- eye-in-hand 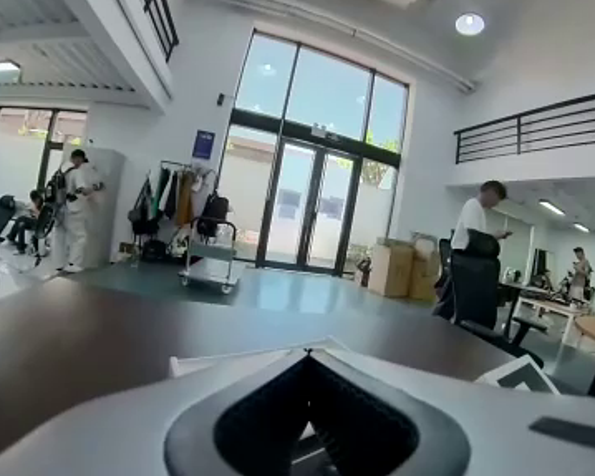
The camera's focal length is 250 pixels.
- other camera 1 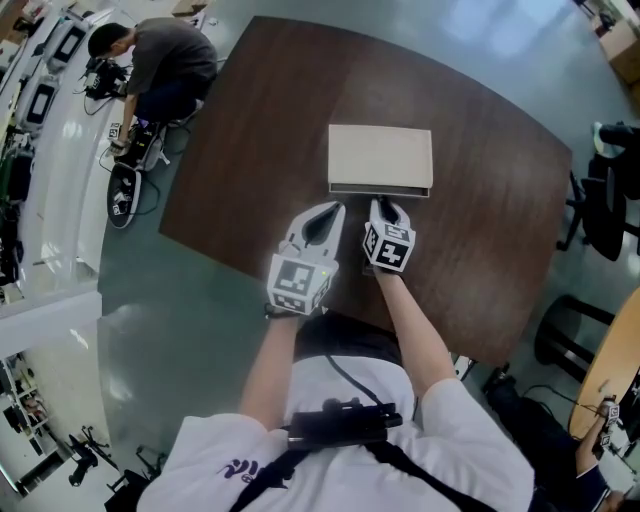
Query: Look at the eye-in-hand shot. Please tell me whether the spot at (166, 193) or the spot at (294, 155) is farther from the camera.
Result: The spot at (294, 155)
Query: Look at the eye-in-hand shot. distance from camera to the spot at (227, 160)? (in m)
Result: Approx. 4.20 m
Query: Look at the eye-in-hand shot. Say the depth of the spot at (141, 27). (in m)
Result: Approx. 1.86 m
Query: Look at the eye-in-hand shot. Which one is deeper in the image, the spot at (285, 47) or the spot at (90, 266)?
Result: The spot at (285, 47)
